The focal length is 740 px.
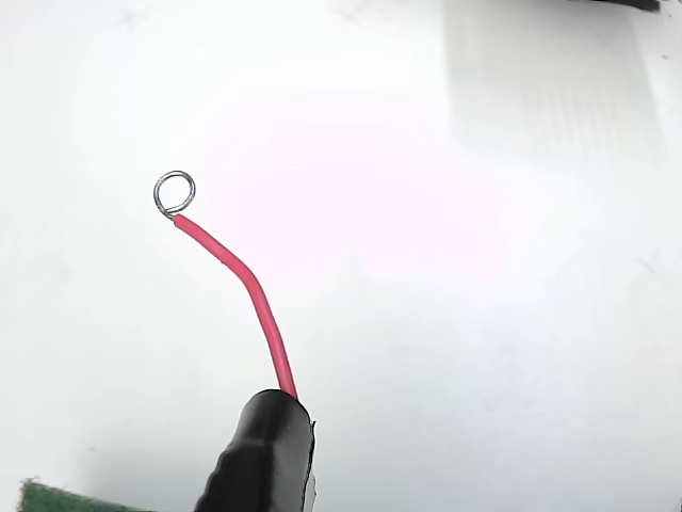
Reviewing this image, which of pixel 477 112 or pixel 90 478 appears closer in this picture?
pixel 90 478

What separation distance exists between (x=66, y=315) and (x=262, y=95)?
0.387ft

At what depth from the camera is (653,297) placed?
0.254m

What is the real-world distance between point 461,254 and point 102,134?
0.499ft

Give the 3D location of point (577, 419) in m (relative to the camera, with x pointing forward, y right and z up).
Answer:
(0.235, 0.074, -0.055)

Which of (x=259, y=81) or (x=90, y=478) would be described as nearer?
(x=90, y=478)

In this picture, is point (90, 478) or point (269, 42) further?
point (269, 42)

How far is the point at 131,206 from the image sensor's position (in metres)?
0.268

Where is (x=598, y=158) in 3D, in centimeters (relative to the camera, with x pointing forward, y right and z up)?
(28.0, 9.6, 4.0)

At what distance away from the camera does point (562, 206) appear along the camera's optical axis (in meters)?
0.270

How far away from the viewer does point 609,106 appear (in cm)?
29.2

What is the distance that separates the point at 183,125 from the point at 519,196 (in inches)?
5.30

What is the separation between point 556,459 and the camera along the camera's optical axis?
0.230m

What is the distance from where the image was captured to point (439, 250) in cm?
26.2

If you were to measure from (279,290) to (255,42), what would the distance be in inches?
4.61

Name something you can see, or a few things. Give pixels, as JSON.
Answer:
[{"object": "red wire", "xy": [259, 296]}, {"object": "ring terminal", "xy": [174, 192]}, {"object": "black sleeve", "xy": [261, 452]}]

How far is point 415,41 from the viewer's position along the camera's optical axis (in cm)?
30.4

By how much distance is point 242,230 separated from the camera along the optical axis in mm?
264
